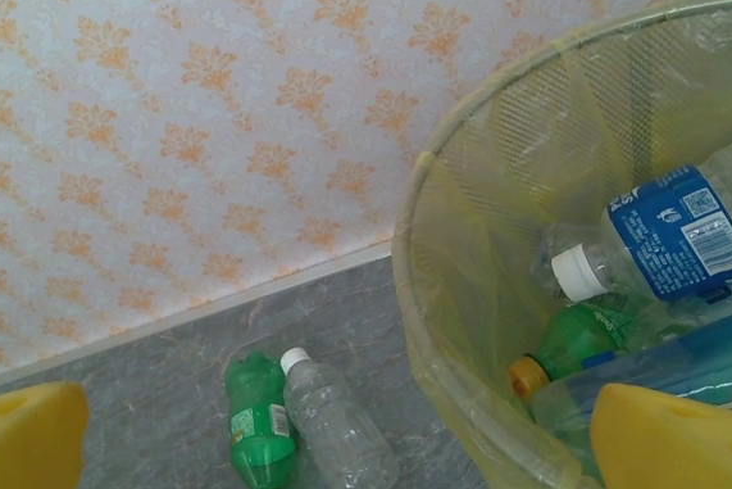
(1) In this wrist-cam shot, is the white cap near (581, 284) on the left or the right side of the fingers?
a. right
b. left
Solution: a. right
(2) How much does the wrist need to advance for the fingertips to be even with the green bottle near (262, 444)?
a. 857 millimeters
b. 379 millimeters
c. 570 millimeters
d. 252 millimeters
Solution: d. 252 millimeters
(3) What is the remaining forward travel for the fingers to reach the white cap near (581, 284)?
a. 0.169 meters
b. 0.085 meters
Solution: a. 0.169 meters
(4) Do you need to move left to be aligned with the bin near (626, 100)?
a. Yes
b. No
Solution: b. No
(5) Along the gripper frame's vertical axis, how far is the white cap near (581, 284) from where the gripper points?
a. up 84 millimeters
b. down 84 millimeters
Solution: b. down 84 millimeters
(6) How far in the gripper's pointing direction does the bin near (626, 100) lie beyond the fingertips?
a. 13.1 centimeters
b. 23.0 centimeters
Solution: b. 23.0 centimeters
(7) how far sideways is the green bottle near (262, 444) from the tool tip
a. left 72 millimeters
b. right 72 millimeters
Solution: a. left 72 millimeters
